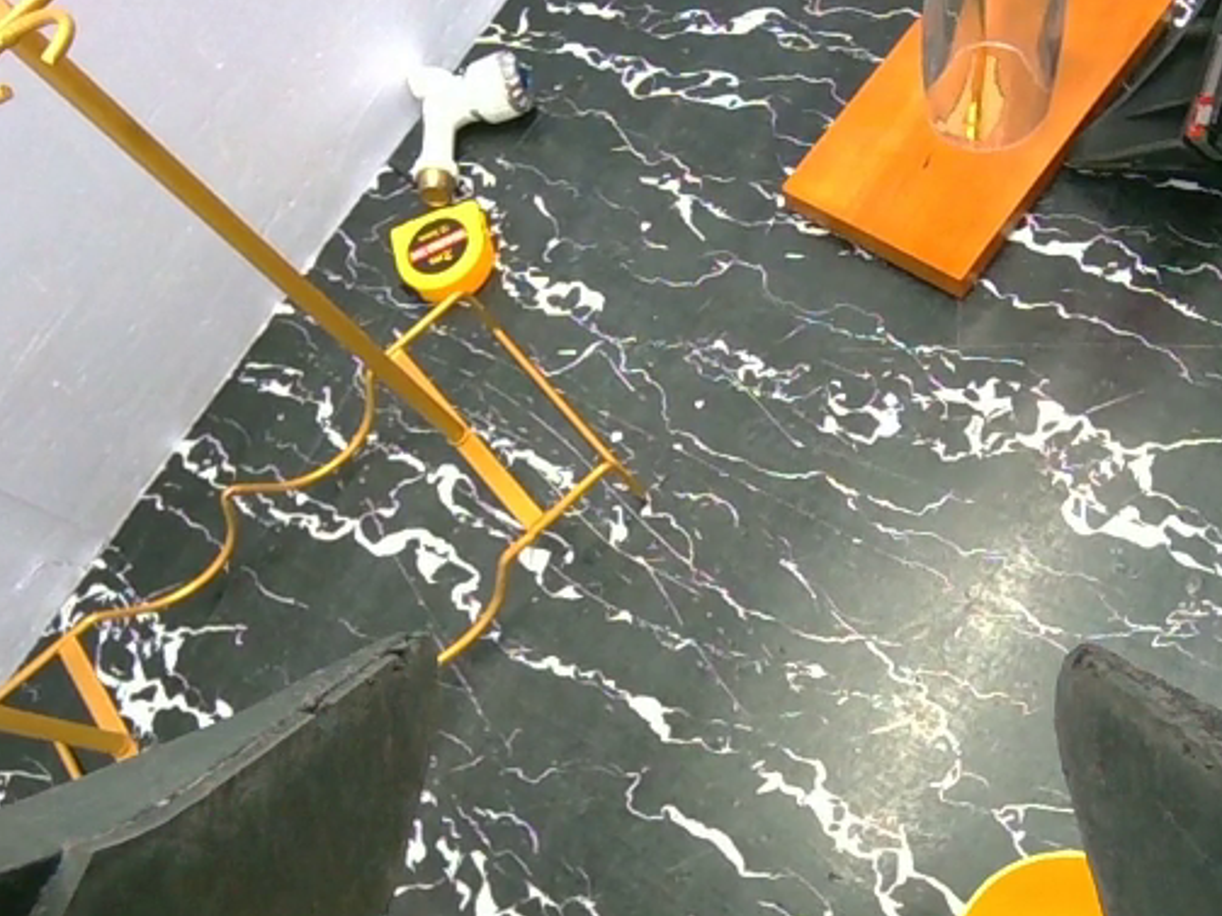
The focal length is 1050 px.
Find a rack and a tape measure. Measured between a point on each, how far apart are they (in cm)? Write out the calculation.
Rack: pixel (30, 27), depth ≈ 27.0 cm
Tape measure: pixel (445, 239), depth ≈ 62.8 cm
Offset in the image plane ≈ 4.5 cm
Depth offset = 62.8 - 27.0 = 35.8 cm
Distance = sqrt(offset in the image plane^2 + depth offset^2) = sqrt(4.5^2 + 35.8^2) = 36.1 cm
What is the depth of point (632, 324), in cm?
60.2
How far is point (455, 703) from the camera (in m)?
0.55
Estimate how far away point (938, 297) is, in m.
0.57
